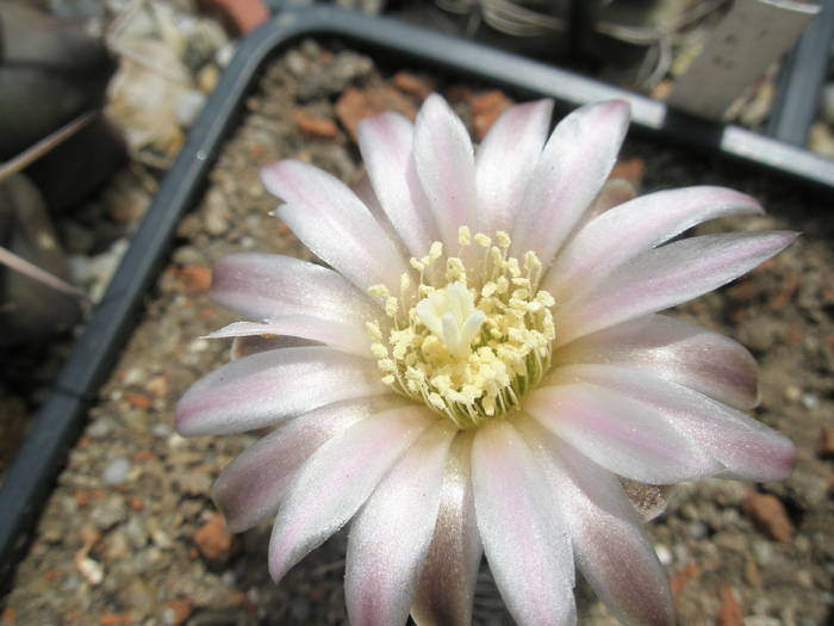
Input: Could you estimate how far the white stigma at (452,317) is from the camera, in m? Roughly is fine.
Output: 0.11 m
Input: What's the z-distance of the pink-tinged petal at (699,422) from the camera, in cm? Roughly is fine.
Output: 10 cm
